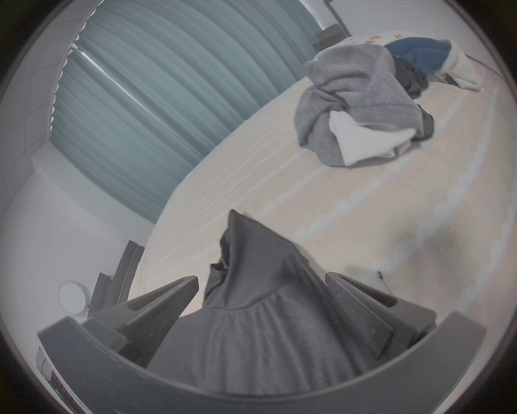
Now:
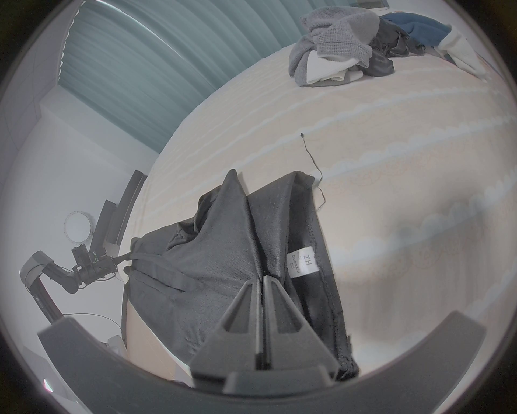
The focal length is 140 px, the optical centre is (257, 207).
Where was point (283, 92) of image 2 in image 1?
[305, 175]
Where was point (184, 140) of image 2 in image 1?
[178, 224]
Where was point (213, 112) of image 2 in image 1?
[207, 192]
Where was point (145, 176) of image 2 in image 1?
[140, 247]
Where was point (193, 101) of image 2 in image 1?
[182, 169]
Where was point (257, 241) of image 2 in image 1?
moved
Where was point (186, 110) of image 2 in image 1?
[176, 178]
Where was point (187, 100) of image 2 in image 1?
[176, 168]
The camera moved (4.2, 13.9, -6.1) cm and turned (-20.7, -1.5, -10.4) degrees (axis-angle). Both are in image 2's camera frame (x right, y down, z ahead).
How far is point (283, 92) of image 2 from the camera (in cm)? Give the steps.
Match in image 1: (305, 175)
Lens distortion: too large to triangulate
Depth by eye: about 24.8 cm
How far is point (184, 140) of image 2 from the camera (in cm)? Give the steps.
Match in image 1: (178, 224)
Lens distortion: too large to triangulate
Depth by eye: about 58.6 cm
